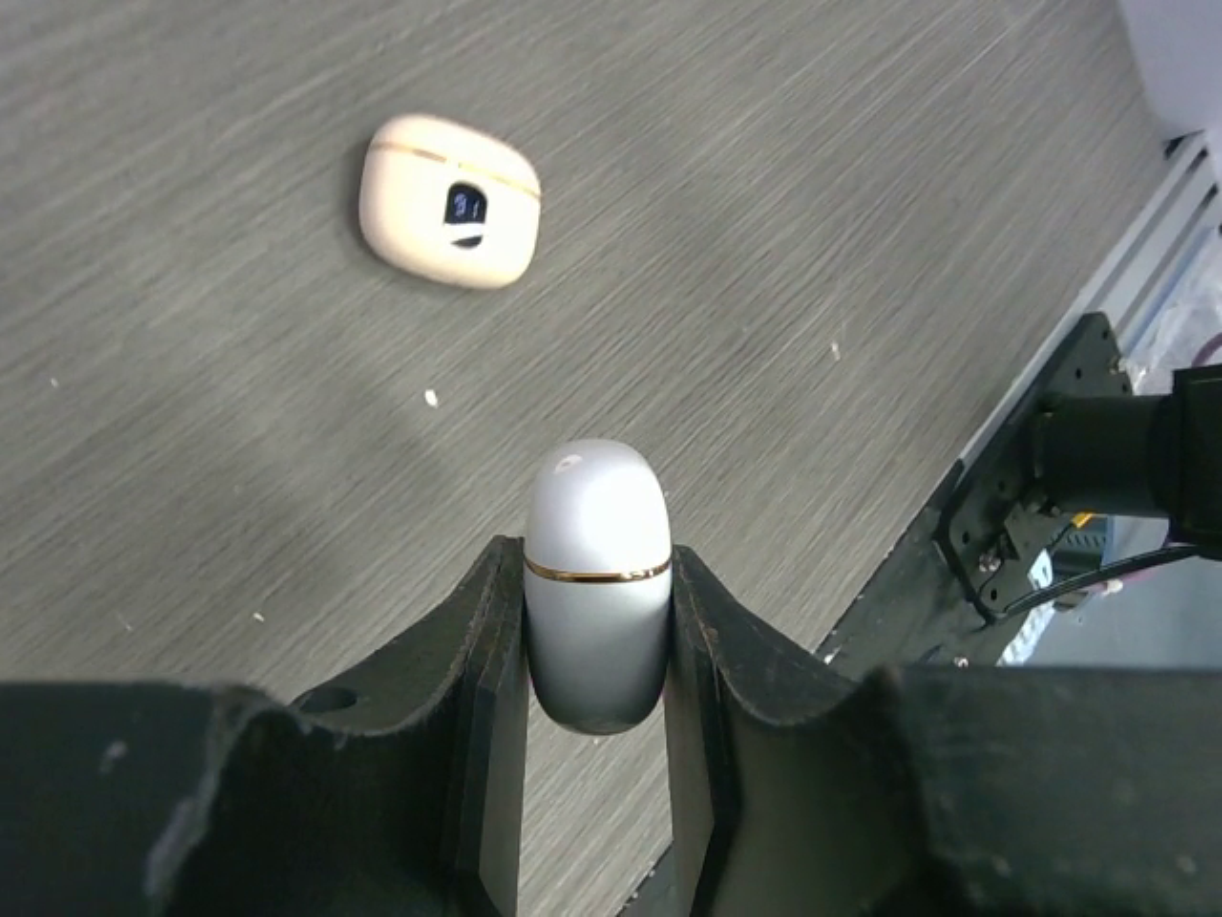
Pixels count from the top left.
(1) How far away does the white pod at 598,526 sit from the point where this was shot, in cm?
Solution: 11.1 centimetres
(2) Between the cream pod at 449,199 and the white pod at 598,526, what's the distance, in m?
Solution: 0.138 metres
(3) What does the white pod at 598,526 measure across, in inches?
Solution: 0.9 inches
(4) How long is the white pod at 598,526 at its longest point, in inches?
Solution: 1.8 inches
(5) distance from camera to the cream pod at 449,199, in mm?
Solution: 211 millimetres
